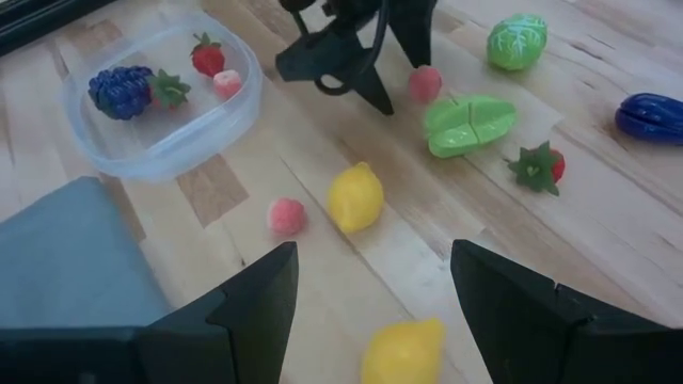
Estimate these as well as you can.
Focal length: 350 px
**Question:** Is the pointing axis of your fingers within 2 cm of the yellow lemon seen at column 356, row 193?
**Answer:** no

**Question:** In the camera's picture, would you move the gripper up or down to point at the strawberry seen at column 207, row 54?
**Answer:** Go up to aim at the strawberry seen at column 207, row 54.

**Question:** what's the side-to-side gap from the fingers to the strawberry seen at column 207, row 54
I need it in centimeters.
**Answer:** 14.9 cm left.

